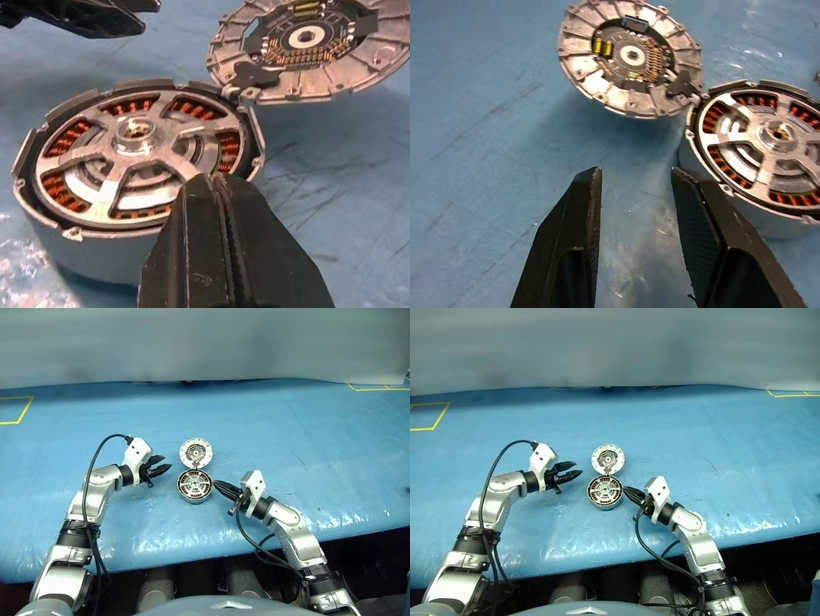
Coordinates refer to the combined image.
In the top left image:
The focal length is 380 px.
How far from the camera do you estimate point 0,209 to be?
0.561ft

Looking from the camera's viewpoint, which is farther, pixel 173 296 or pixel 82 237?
pixel 82 237

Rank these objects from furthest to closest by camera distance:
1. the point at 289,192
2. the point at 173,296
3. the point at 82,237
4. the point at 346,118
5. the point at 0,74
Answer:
the point at 0,74 > the point at 346,118 > the point at 289,192 > the point at 82,237 > the point at 173,296

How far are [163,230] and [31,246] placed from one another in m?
0.103

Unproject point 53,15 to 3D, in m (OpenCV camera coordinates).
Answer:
(-0.077, -0.070, 0.187)

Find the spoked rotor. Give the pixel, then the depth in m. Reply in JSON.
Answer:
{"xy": [131, 144], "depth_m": 0.143}

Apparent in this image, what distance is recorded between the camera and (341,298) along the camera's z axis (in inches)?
5.30

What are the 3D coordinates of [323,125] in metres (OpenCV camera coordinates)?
(0.062, -0.014, 0.205)

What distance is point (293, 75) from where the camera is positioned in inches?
6.51

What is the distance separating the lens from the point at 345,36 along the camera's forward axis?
176mm

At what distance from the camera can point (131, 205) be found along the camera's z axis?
12.8cm

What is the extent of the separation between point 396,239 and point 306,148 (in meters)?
0.057

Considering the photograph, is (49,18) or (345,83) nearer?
(345,83)

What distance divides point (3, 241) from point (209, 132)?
9.9 cm

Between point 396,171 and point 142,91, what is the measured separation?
12.2 cm

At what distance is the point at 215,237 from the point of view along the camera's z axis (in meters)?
0.072

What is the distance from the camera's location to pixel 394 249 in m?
0.149

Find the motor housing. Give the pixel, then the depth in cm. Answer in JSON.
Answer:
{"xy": [91, 252], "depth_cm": 12.1}

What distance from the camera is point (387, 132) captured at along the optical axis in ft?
0.664
